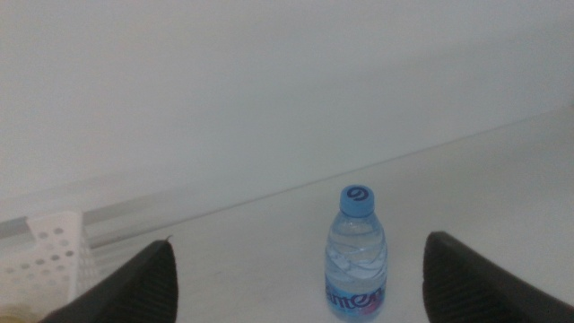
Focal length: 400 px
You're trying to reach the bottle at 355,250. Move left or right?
right
